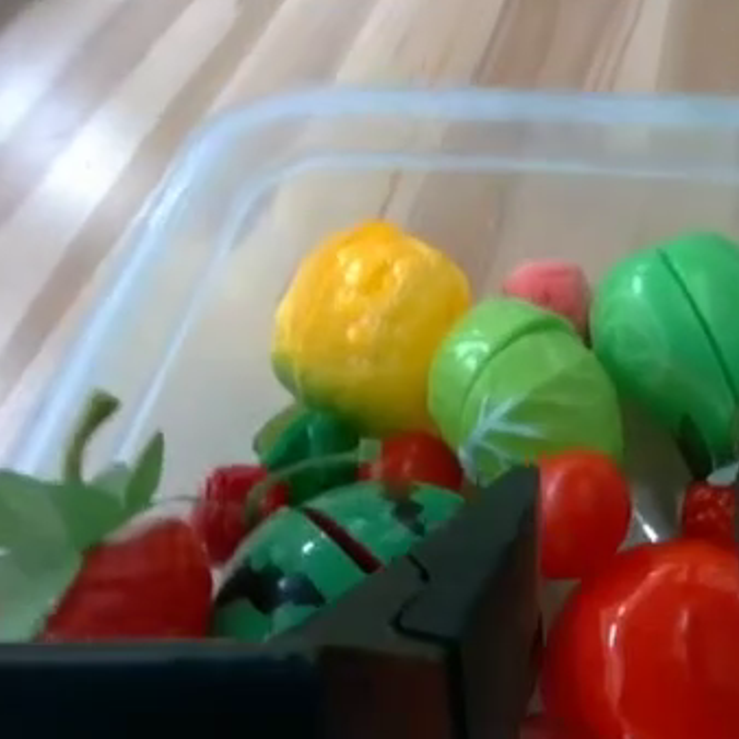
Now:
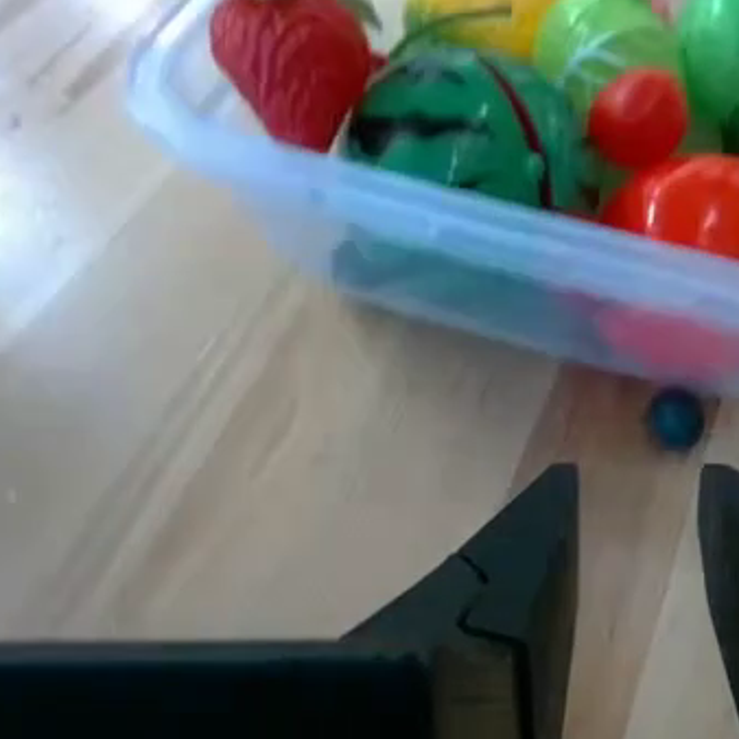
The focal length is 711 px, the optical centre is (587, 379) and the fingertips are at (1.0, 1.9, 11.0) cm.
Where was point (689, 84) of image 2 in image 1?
[624, 391]
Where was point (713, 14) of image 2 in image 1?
[635, 308]
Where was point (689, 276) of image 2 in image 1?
out of view
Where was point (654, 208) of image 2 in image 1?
[615, 652]
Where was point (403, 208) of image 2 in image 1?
out of view
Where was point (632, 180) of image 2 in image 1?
[579, 604]
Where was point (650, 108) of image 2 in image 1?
[587, 502]
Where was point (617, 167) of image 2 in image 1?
[558, 582]
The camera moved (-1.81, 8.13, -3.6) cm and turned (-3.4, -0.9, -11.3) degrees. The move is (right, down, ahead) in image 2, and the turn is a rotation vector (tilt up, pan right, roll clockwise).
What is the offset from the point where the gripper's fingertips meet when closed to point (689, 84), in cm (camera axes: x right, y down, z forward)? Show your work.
Same point in image 1: (624, 391)
Lens distortion: small
With the camera's turn undone = (624, 391) rotated by (3.4, 0.9, 11.3) degrees = (636, 357)
Disparity in y = 357 − 84 = 273 px
Pixels from centre = 357 − 379 = -22 px
Depth = (focal length × move down − pixels from centre × move ahead) ÷ disparity = (711 × 8.13 − (-22) × (-3.6)) ÷ 273 = (5780.43 − 79.2) ÷ 273 = 5701.23 ÷ 273 = 20.9 cm
Right of the camera = (x − centre x) × depth ÷ focal length = (689 − 587) × 20.9 ÷ 711 = 3.0 cm
Down from the camera = (y − centre y) × depth ÷ focal length = (84 − 379) × 20.9 ÷ 711 = -8.7 cm
From the fingertips = (right, down, depth) − fingertips = (3.0, -8.7, 20.9) − (1.0, 1.9, 11.0) = (2.0, -10.6, 9.9) cm
Between the fingers? no
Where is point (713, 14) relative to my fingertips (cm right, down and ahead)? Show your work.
Same point in image 1: (635, 308)
Lens distortion: small
With the camera's turn undone = (635, 308) rotated by (3.4, 0.9, 11.3) degrees = (664, 277)
Disparity in y = 277 − 14 = 263 px
Pixels from centre = 277 − 379 = -102 px
Depth = (focal length × move down − pixels from centre × move ahead) ÷ disparity = (711 × 8.13 − (-102) × (-3.6)) ÷ 263 = (5780.43 − 367.2) ÷ 263 = 5413.23 ÷ 263 = 20.6 cm
Right of the camera = (x − centre x) × depth ÷ focal length = (713 − 587) × 20.6 ÷ 711 = 3.7 cm
Down from the camera = (y − centre y) × depth ÷ focal length = (14 − 379) × 20.6 ÷ 711 = -10.6 cm
From the fingertips = (right, down, depth) − fingertips = (3.7, -10.6, 20.6) − (1.0, 1.9, 11.0) = (2.7, -12.5, 9.6) cm
Between the fingers? no
